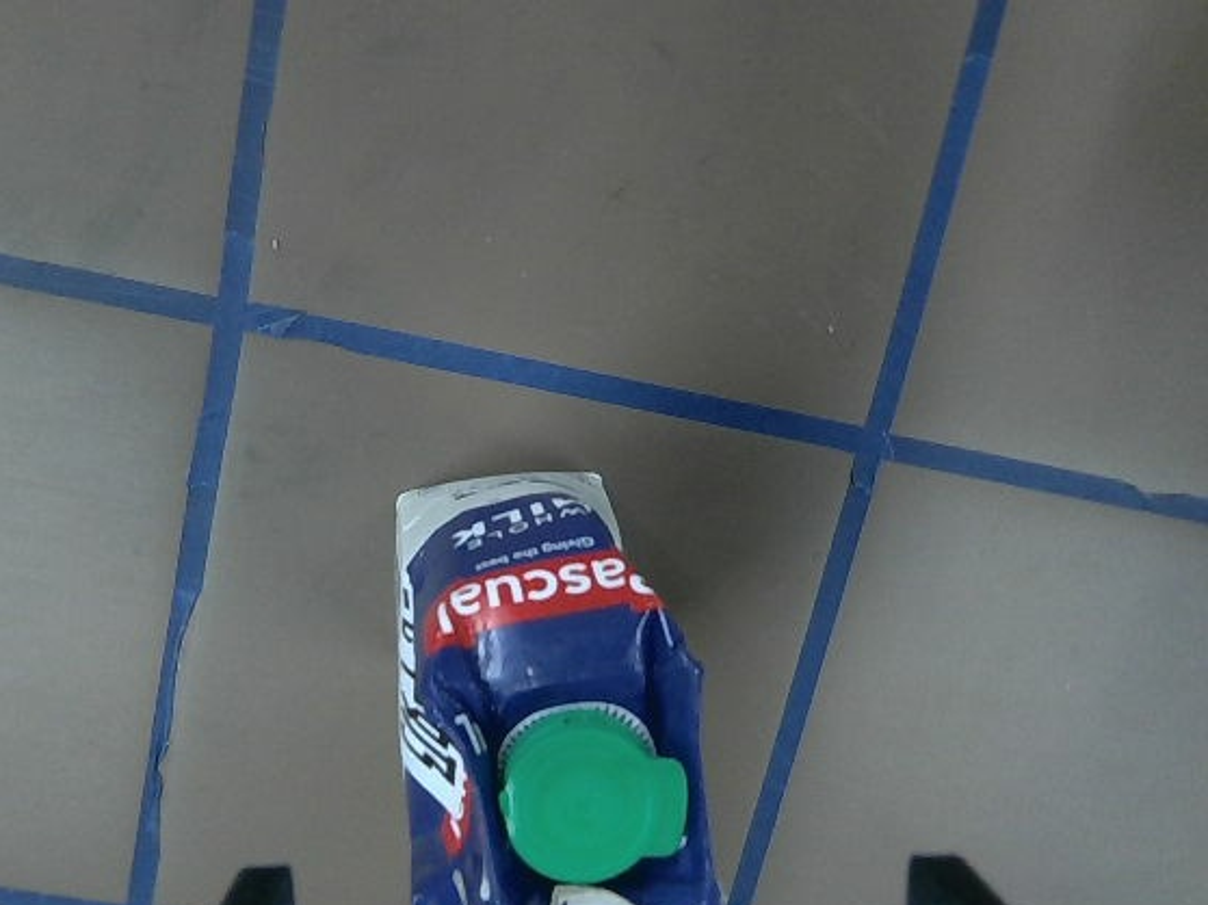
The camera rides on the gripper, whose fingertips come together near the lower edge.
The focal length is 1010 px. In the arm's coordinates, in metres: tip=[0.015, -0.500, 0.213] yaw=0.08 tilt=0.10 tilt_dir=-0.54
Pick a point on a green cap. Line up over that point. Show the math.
Green cap: pixel (594, 806)
Where the gripper would land: (570, 802)
Gap right in the image ≈ 0.004 m
Gap up in the image ≈ -0.001 m
Image right, in the arm's axes = (cos(yaw), sin(yaw)) = (cos(0.08), sin(0.08)) = (0.997, 0.080)
Image up, in the arm's axes = (-sin(yaw), cos(yaw)) = (-0.080, 0.997)
Move = gap right * image right + gap up * image up = 0.004 * (0.997, 0.080) + (-0.001) * (-0.080, 0.997) = (0.004, -0.001) m
New position = tip + move = (0.015, -0.500) + (0.004, -0.001) = (0.019, -0.501) m
Length of the move = sqrt(0.004^2 + (-0.001)^2) = 0.004 m
Already lined up (within 0.02 m)? 0.004 < 0.02, so yes
